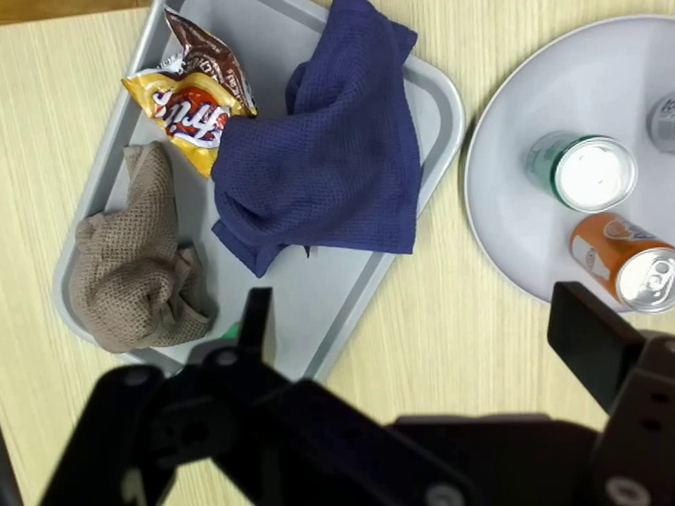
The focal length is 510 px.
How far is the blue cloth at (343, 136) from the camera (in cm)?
46.0
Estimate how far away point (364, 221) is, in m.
0.490
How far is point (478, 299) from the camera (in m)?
0.515
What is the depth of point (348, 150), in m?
0.433
